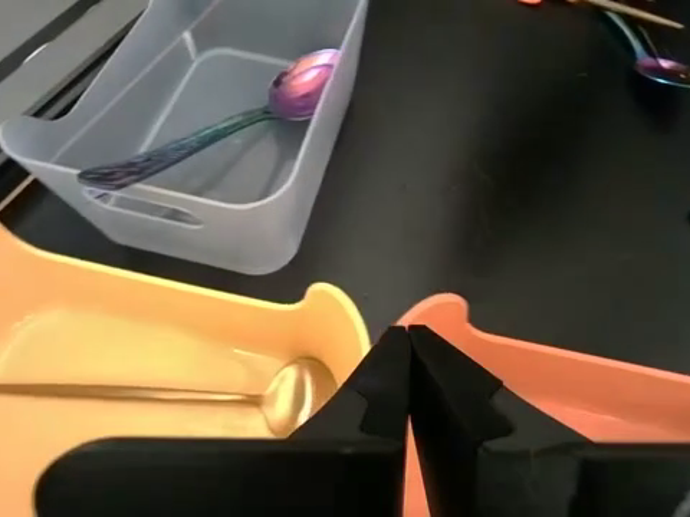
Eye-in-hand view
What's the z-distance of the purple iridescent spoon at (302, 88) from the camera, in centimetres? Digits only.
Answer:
30.9
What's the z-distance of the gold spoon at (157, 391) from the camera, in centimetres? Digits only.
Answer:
23.6
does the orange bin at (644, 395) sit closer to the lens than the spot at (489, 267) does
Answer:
Yes.
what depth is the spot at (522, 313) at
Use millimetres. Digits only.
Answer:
265
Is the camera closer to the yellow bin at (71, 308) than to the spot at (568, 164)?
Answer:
Yes.
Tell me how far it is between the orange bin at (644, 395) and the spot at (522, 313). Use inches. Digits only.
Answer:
2.9
